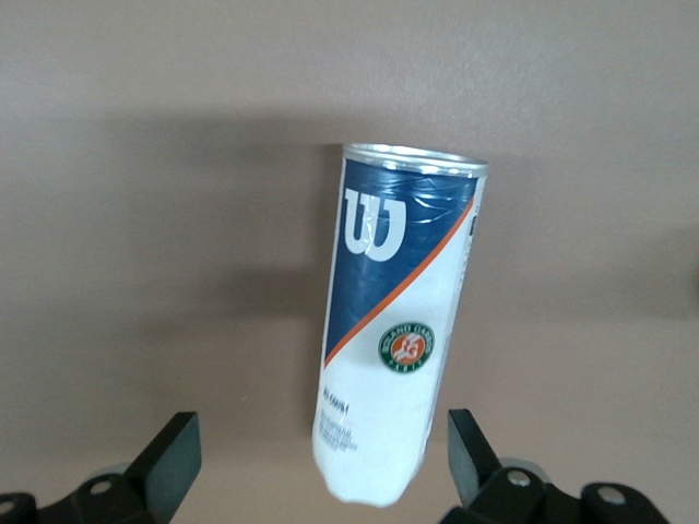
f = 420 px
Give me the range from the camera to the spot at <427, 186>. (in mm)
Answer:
188 mm
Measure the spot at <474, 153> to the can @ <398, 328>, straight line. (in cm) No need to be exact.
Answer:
12 cm
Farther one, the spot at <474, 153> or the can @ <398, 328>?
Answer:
the spot at <474, 153>
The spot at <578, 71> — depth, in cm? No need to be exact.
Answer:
23 cm
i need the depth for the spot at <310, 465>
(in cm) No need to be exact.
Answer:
33 cm
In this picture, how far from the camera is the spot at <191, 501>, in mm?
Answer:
345 mm
